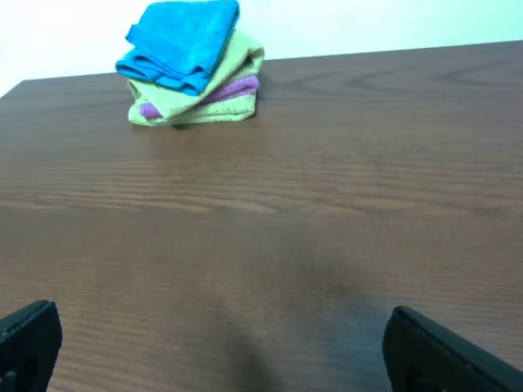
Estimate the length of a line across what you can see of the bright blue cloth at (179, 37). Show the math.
Physical size ≈ 10.8 cm
Edges: (140, 22), (221, 54)
Size in pixels = sqrt((221 - 140)^2 + (54 - 22)^2) = 87 px
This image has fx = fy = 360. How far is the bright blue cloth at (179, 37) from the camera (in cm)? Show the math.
Depth = focal length * physical size / size in pixels = 360 * 10.8 / 87 = 44.7 cm
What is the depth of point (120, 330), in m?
0.258
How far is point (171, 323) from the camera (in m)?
0.256
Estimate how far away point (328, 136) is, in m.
0.396
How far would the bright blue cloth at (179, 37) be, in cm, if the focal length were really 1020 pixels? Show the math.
Depth = focal length * physical size / size in pixels = 1020 * 10.8 / 87 = 126.6 cm
